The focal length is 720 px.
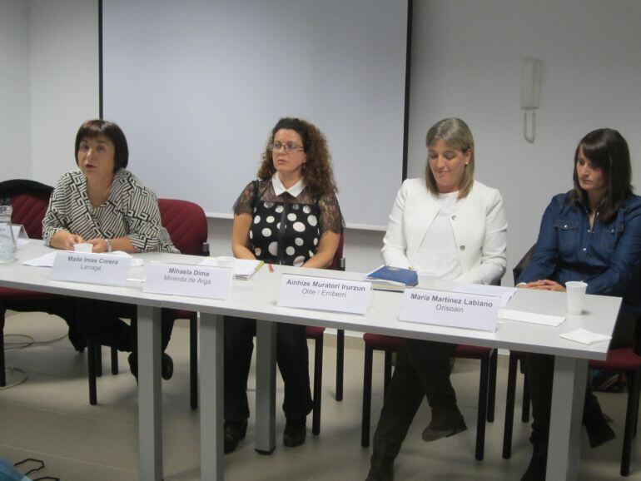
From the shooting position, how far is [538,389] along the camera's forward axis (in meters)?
2.32

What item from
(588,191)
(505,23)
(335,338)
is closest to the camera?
(588,191)

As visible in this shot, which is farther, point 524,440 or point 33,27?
point 33,27

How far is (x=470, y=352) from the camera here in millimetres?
2486

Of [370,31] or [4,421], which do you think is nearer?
[4,421]

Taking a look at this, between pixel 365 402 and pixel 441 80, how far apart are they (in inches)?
67.4

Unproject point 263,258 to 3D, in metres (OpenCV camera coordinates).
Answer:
(-0.23, 0.07, 2.92)

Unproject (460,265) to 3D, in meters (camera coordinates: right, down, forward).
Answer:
(0.53, 0.10, 2.73)

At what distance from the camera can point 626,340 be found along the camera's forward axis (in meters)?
2.51

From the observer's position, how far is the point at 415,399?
241 centimetres

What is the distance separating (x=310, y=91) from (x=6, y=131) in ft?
6.22

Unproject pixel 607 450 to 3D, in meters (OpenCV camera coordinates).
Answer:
(1.09, 0.80, 2.73)

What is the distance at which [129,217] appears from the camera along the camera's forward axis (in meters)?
2.92

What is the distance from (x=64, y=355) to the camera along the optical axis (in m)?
3.69

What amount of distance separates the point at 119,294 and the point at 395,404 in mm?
970

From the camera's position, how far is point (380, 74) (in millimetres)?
3588

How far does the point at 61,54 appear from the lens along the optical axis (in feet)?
14.1

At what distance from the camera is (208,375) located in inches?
87.0

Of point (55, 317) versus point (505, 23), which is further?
point (55, 317)

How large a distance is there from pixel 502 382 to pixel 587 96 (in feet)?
4.63

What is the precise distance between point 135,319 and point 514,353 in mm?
1517

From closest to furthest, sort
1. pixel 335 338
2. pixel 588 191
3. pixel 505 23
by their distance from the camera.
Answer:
pixel 588 191 < pixel 505 23 < pixel 335 338

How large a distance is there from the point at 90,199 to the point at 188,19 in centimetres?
144
